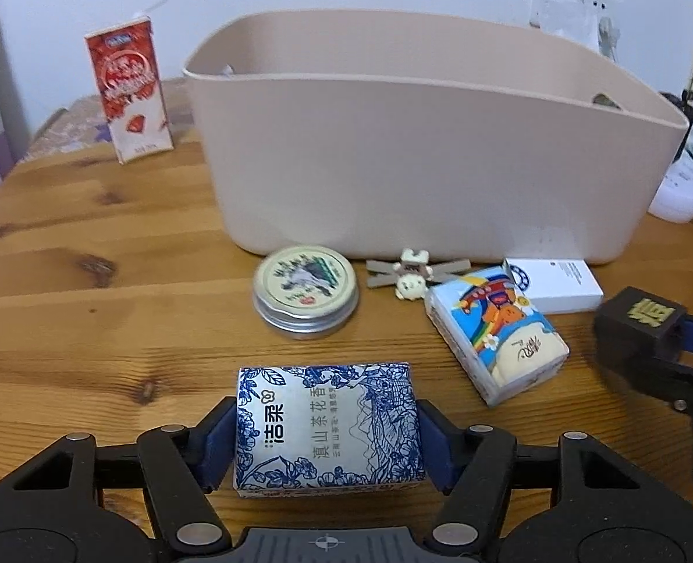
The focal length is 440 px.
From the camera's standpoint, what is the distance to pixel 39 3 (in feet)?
1.320

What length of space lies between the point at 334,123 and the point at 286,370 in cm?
10.8

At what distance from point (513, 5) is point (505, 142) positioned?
0.496 meters

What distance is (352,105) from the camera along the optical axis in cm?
17.5

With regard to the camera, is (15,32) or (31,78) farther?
(31,78)

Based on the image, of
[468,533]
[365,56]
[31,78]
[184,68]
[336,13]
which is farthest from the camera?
[31,78]

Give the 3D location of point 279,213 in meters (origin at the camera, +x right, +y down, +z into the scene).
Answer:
(-0.035, -0.036, 0.227)

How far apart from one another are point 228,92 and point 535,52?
0.295 meters

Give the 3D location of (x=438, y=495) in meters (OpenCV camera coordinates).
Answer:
(0.039, 0.089, 0.163)

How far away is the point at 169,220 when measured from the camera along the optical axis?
0.292 m

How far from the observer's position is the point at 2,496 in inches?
2.12

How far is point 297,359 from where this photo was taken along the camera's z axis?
212 millimetres

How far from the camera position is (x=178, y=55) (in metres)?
0.515

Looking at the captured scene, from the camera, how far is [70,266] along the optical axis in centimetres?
25.9

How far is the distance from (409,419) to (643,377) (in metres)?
0.119

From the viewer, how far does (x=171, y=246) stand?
27.2 cm

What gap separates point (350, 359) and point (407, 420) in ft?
0.273

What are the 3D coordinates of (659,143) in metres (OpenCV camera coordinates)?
(0.169, -0.076, 0.181)

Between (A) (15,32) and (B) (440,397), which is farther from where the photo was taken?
(A) (15,32)

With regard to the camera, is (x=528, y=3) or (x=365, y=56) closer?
(x=365, y=56)

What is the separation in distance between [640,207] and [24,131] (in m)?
0.791

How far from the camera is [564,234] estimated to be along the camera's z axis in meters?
0.232

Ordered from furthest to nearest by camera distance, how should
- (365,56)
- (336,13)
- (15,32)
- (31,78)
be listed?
1. (31,78)
2. (15,32)
3. (365,56)
4. (336,13)
